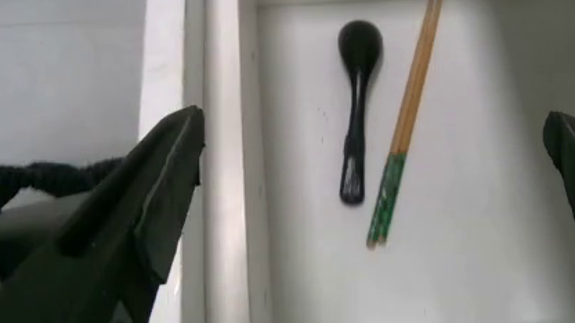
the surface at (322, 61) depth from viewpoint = 39 cm
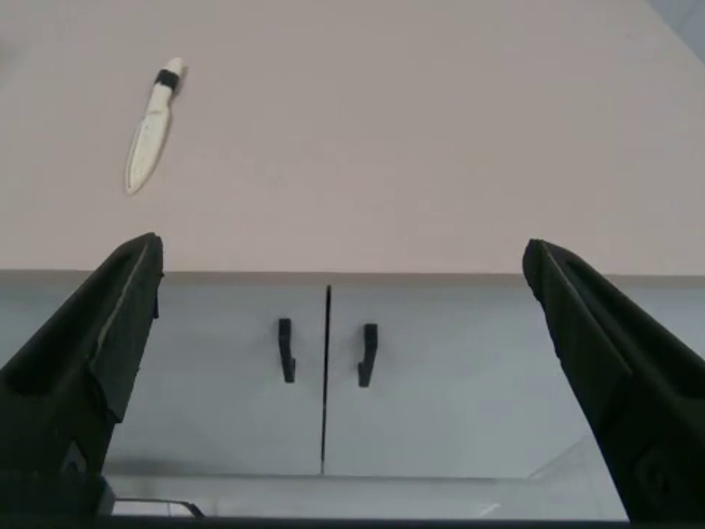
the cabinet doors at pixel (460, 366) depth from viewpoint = 54 cm
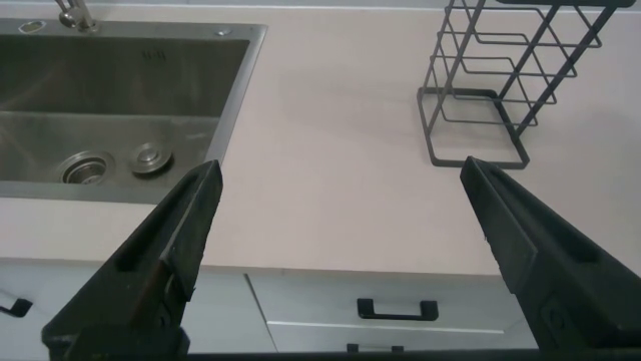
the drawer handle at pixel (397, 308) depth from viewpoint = 42 cm
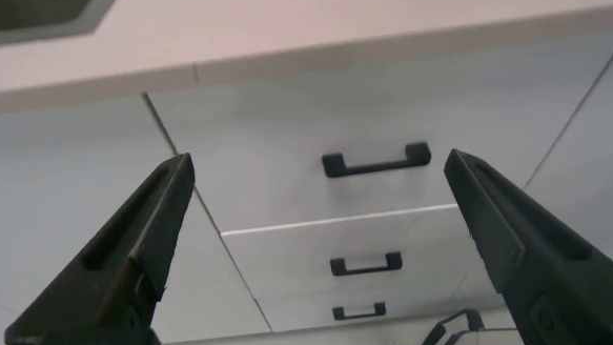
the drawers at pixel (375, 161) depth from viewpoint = 34 cm
